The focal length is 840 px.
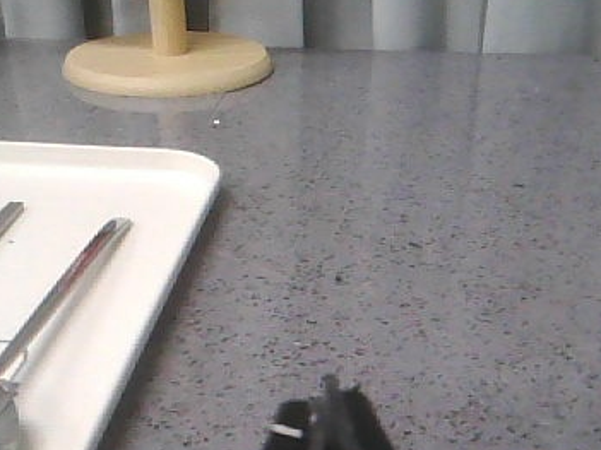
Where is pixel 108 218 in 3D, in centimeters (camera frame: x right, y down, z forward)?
(-8.7, -0.3, 38.2)

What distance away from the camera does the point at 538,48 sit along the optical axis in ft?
2.210

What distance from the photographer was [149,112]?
21.12 inches

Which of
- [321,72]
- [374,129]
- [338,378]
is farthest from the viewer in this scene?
[321,72]

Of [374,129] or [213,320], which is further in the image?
[374,129]

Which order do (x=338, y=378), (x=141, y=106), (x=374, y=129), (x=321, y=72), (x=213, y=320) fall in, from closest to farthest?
(x=338, y=378), (x=213, y=320), (x=374, y=129), (x=141, y=106), (x=321, y=72)

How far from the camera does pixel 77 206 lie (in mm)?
396

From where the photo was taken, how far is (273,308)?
0.314m

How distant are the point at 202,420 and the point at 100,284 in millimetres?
94

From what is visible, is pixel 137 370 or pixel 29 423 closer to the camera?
pixel 29 423

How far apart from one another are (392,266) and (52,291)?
13.4 cm

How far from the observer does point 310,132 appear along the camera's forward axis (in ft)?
1.639

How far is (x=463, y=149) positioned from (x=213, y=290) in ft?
0.667

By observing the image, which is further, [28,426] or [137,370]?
[137,370]

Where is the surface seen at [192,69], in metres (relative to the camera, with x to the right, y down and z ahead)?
(-0.074, -0.108, 0.585)

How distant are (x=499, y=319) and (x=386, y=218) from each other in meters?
0.094

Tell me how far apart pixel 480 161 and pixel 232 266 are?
0.574 ft

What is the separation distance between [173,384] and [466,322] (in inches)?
4.24

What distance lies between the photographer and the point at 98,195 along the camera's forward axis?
15.99 inches

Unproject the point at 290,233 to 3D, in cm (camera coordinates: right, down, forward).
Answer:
(-0.5, 0.4, 37.4)

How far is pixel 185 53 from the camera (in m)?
0.618

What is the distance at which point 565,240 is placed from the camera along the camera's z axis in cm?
36.8

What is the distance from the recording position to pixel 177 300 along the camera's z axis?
319 mm
